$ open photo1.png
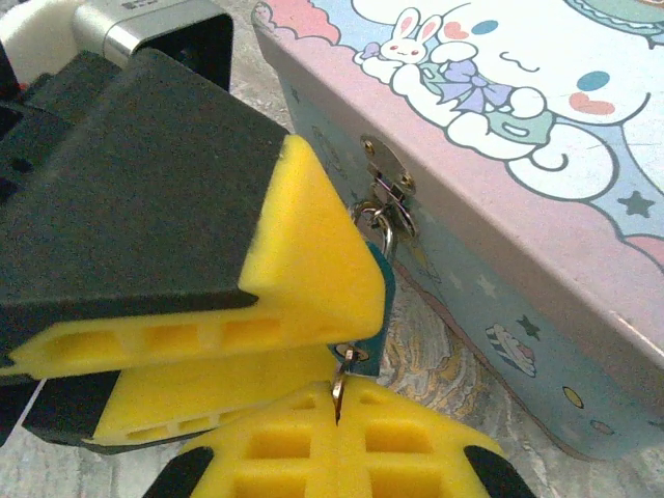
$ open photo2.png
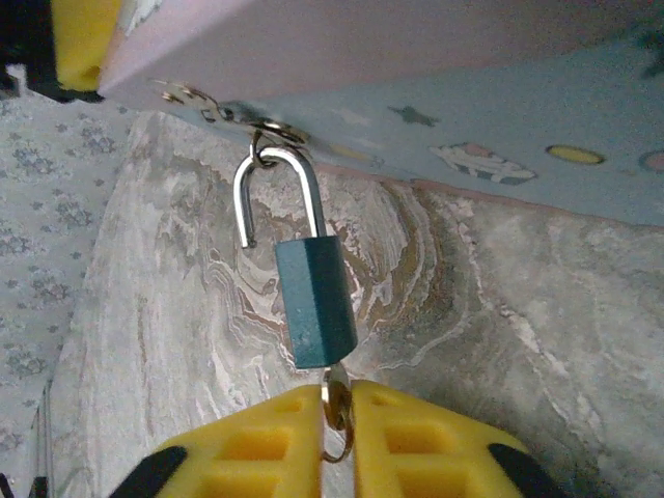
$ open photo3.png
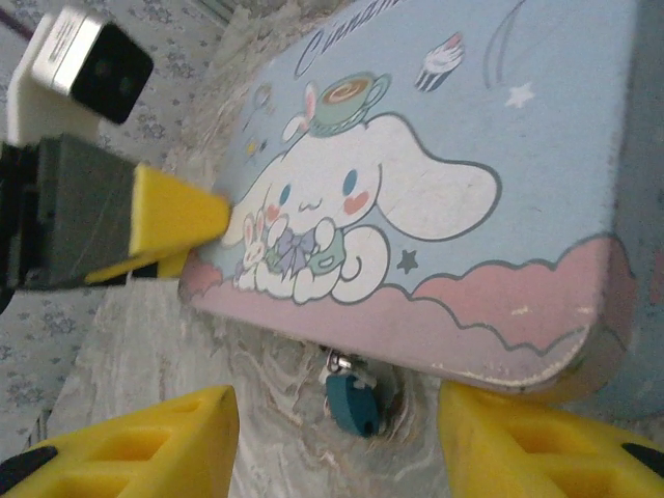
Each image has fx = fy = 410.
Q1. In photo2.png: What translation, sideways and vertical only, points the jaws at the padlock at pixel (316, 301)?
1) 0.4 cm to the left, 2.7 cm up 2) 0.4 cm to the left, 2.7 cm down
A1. 1

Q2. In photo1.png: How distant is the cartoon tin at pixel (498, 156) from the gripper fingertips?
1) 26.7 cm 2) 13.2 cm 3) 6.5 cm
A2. 3

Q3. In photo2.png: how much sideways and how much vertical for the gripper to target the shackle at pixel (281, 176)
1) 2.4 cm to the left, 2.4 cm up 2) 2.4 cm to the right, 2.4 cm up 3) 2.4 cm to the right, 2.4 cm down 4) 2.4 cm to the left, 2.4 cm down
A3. 1

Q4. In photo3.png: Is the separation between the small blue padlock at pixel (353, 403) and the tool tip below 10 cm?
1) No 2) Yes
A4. 2

